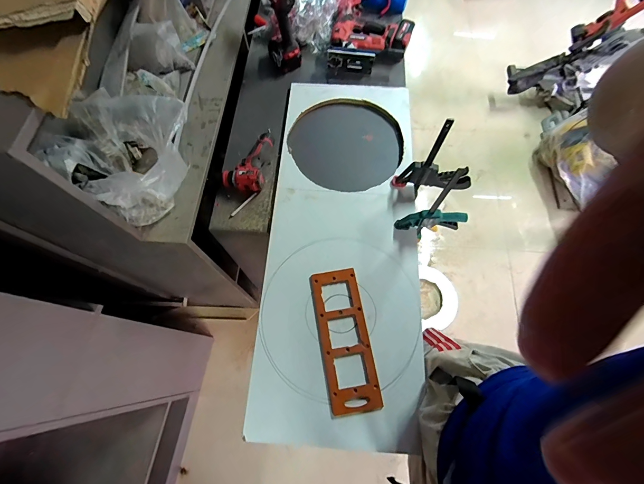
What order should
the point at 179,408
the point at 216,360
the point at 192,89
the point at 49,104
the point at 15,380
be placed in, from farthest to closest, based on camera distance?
the point at 216,360 → the point at 179,408 → the point at 192,89 → the point at 15,380 → the point at 49,104

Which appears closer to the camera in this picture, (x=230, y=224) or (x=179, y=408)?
(x=230, y=224)

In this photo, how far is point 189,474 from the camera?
48.50 inches

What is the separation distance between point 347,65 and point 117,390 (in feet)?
4.004

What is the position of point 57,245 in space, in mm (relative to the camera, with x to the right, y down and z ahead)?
(-692, 10, 809)

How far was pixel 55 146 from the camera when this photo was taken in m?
0.691

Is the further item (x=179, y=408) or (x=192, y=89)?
(x=179, y=408)

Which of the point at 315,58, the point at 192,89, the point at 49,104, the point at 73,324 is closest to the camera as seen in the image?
the point at 49,104

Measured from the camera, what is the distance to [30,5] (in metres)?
0.502

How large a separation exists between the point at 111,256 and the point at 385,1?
4.175 feet

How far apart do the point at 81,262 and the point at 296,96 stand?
82.4 cm

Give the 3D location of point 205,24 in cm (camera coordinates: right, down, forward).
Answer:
(-37.0, -68.8, 97.7)

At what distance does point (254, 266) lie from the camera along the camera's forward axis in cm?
113.5

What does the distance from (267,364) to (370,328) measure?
9.87 inches

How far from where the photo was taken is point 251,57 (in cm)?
107.4

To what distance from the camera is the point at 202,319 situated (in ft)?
4.755

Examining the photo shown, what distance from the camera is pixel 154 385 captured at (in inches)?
40.90

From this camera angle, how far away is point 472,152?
5.749 feet

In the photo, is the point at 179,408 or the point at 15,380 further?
the point at 179,408

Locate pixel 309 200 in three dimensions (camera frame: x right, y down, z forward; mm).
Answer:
(-34, -115, 858)

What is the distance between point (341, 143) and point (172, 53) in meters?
0.544

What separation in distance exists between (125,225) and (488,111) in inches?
79.16

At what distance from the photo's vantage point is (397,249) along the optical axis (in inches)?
31.17
